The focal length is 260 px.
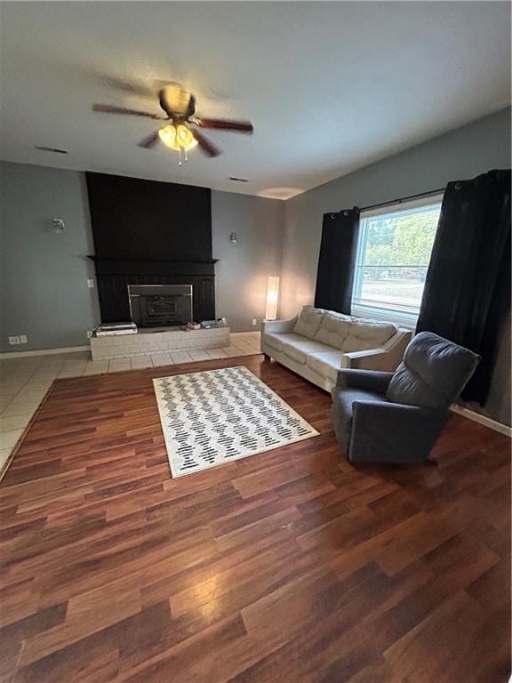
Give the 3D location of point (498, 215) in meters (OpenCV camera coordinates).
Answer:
(2.07, -1.07, 2.26)

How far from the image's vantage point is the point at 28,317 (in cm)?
395

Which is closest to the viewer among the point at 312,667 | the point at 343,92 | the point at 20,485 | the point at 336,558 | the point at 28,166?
the point at 312,667

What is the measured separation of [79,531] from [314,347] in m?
2.76

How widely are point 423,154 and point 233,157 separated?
2.14 meters

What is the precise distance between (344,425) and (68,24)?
3.01 m

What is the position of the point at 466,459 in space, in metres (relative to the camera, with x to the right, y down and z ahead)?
(1.64, 0.92, 2.07)

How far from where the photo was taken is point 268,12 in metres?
1.41

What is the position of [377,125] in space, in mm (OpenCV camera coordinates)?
(1151, -2045, 2510)

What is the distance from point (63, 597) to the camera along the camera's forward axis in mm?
1158

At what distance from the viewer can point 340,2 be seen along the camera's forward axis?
4.42 feet

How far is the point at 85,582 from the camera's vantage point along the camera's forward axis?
3.98 feet

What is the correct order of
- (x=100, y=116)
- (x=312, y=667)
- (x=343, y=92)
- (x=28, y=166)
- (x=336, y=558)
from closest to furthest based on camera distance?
(x=312, y=667)
(x=336, y=558)
(x=343, y=92)
(x=100, y=116)
(x=28, y=166)

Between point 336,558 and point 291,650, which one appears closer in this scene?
point 291,650

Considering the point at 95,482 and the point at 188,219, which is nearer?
the point at 95,482

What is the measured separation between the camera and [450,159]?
261 cm

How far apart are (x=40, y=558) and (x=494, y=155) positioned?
426cm

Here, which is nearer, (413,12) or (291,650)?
(291,650)

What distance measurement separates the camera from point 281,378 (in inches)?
136

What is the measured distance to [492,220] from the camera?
2.30 metres

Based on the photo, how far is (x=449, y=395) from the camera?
68.9 inches

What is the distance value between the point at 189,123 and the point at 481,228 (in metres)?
2.71

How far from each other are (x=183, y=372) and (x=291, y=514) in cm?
242
